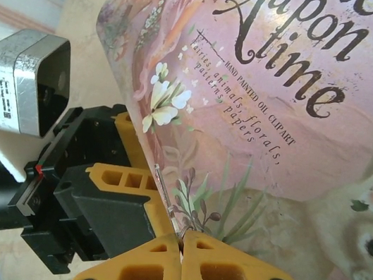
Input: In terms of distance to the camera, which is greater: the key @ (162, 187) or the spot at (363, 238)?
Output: The key @ (162, 187).
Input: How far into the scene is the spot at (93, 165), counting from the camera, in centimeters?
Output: That's 14.9 cm.
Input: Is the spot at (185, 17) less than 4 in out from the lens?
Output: Nope.
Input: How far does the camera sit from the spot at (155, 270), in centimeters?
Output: The depth is 7.1 cm.
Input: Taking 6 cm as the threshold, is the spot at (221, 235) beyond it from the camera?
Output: Yep.
